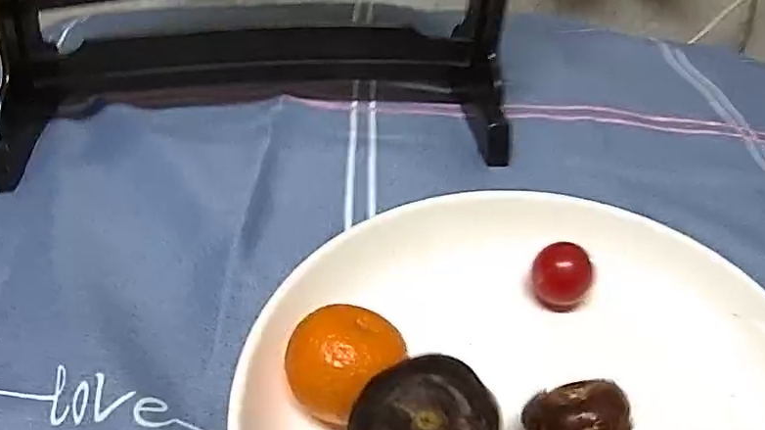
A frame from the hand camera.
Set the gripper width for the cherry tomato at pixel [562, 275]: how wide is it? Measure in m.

0.030 meters

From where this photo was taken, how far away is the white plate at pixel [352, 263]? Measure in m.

0.262 meters

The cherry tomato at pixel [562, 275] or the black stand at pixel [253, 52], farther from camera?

the black stand

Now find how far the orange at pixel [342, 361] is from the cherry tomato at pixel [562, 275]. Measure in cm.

11.6 centimeters

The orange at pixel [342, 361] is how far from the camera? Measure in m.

0.205 meters

